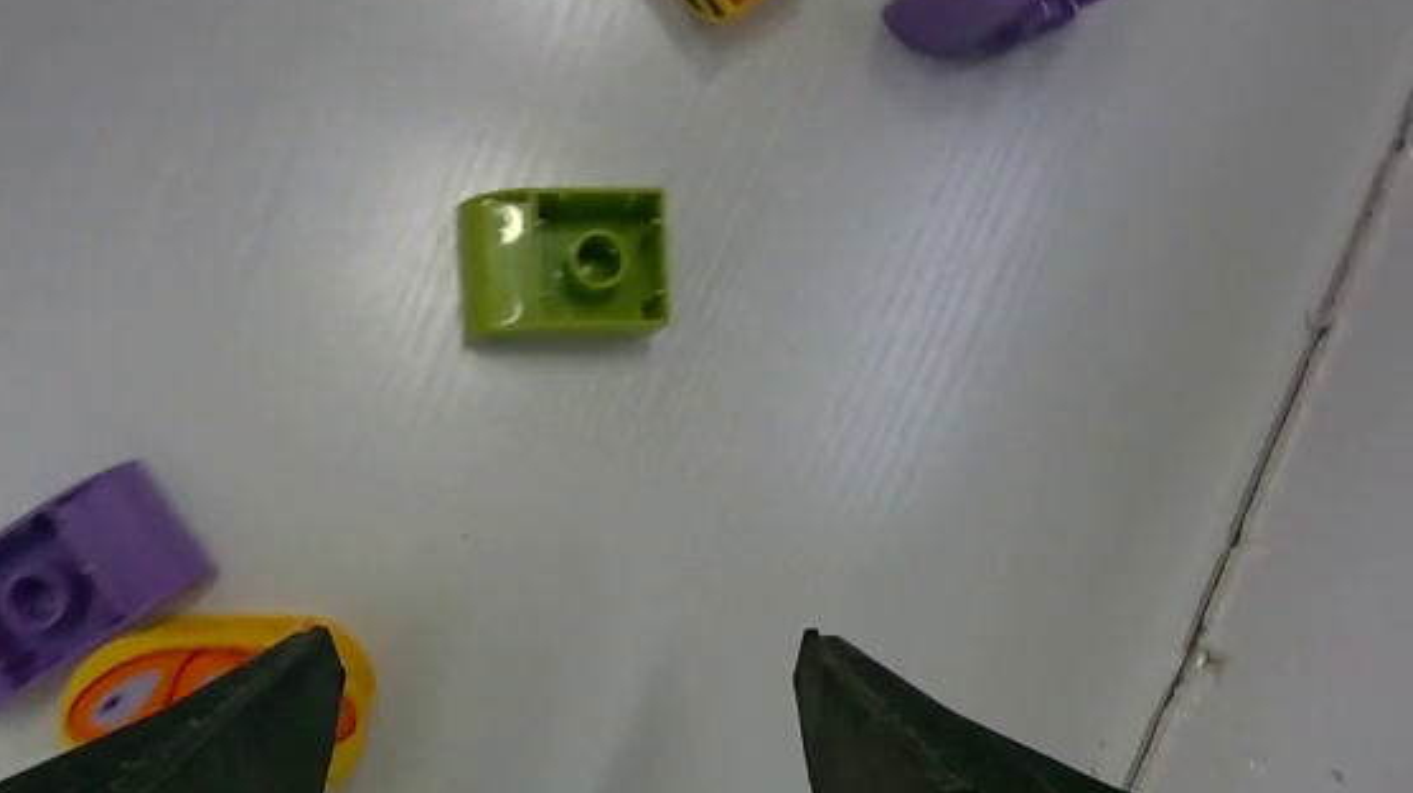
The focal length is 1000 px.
If you cut the photo vertically between the purple lego at (100, 557) and the green lego at (557, 265), would the green lego at (557, 265) be on the right-hand piece?
Yes

Would panning the wrist camera slightly left bring the purple lego at (100, 557) nearer the image centre?
Yes

In pixel coordinates where y counts downward from the top row, which of the purple lego at (100, 557) or the green lego at (557, 265) has the larger y value?
The purple lego

